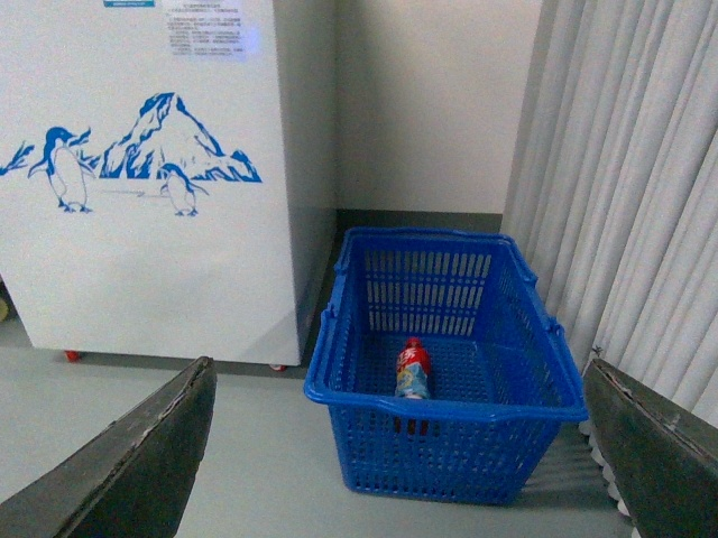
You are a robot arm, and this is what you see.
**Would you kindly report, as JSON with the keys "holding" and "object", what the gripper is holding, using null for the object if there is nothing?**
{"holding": false, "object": null}

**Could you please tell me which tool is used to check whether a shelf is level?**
A spirit level

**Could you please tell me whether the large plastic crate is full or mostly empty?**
The crate is mostly empty.

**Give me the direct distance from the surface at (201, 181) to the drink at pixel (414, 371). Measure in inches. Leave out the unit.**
18.7

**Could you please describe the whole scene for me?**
A blue plastic crate sits on a grey floor with a red and pale, bottle-like item inside it. To the left is a large white surface printed with blue penguins and a snowy mountain, and to the right is a pale ridged panel or curtain. Two dark gripper fingers reach in from the lower left and right edges.

